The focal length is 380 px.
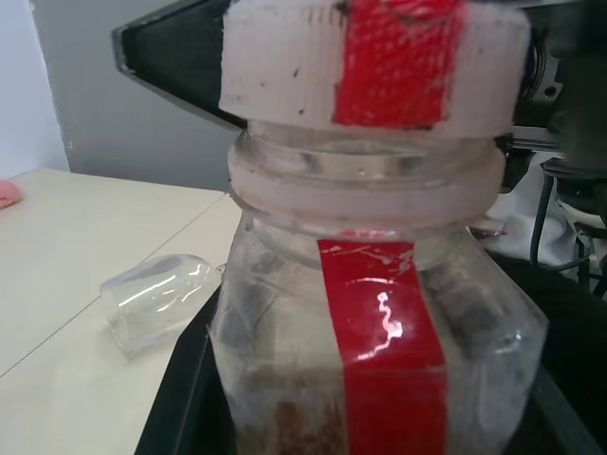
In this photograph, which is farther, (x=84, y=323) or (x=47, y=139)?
(x=47, y=139)

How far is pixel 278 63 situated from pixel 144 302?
10.45 inches

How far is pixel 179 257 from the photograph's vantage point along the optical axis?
1.049 ft

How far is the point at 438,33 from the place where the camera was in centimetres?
5.2

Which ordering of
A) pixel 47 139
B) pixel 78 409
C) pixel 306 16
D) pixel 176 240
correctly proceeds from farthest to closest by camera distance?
pixel 47 139 → pixel 176 240 → pixel 78 409 → pixel 306 16

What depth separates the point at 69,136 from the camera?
729 millimetres

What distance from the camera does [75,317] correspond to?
0.327 meters

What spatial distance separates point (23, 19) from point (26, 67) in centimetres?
7.8

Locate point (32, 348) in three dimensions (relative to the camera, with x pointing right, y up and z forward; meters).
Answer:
(-0.215, -0.094, 0.292)

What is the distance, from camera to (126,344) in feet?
0.942

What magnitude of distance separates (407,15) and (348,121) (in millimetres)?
23

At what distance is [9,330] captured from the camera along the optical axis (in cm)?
30.9

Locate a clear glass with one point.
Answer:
(158, 300)

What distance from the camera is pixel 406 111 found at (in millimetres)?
67

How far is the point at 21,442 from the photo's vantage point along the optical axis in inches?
8.83

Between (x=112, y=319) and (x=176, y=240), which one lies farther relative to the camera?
(x=176, y=240)

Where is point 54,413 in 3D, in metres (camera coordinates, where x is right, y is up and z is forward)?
(-0.164, -0.121, 0.242)
